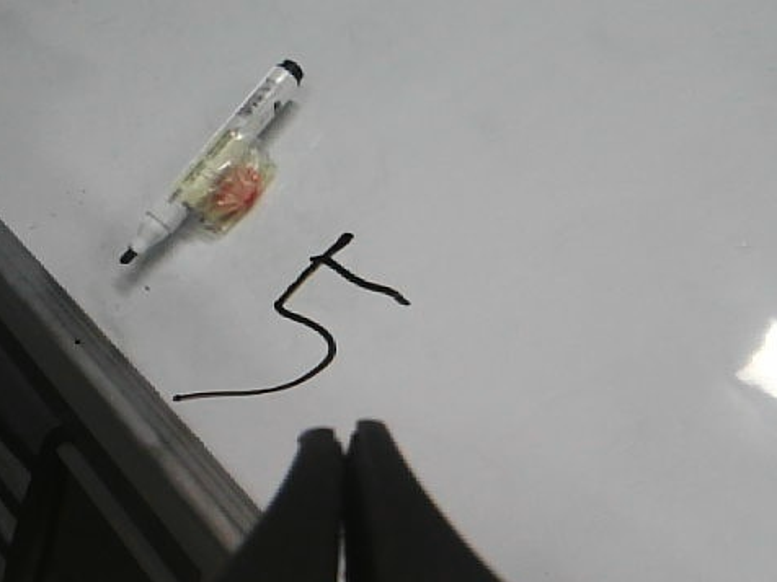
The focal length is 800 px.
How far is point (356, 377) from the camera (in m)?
0.335
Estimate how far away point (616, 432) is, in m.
0.293
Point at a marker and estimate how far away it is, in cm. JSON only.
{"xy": [224, 180], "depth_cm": 38.7}
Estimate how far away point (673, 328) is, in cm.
30.5
